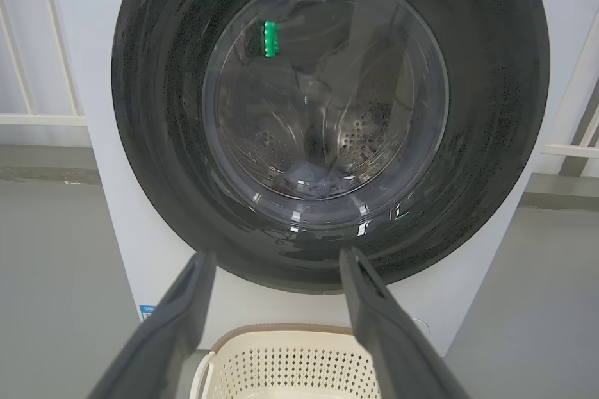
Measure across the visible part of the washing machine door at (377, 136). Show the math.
Physical span: about 44.9 cm
Edges: (120, 136), (536, 136)
Span in the image = 536 - 120 = 416 px
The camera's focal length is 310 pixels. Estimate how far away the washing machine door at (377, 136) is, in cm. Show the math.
Depth = focal length * physical span / span in the image = 310 * 44.9 / 416 = 33.5 cm
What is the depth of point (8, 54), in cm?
94.5
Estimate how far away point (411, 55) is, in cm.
32.9
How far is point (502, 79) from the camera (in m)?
0.301
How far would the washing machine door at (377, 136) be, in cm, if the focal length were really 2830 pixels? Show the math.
Depth = focal length * physical span / span in the image = 2830 * 44.9 / 416 = 305.4 cm
